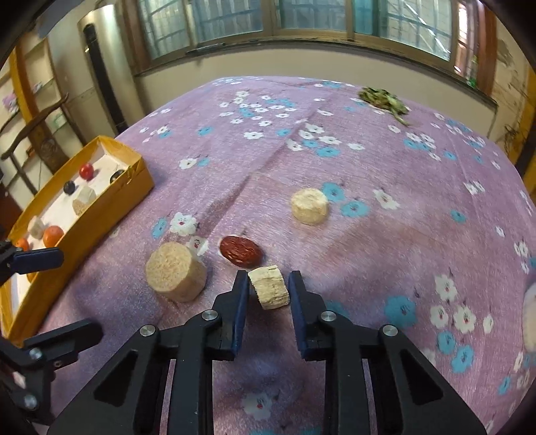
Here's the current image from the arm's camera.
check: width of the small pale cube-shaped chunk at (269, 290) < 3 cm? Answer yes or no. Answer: Yes
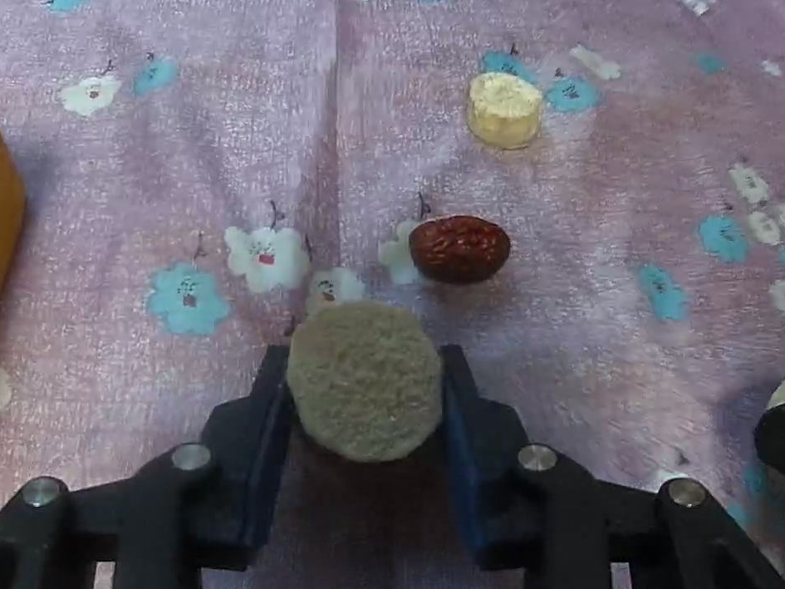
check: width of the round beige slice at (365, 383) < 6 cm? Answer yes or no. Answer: Yes
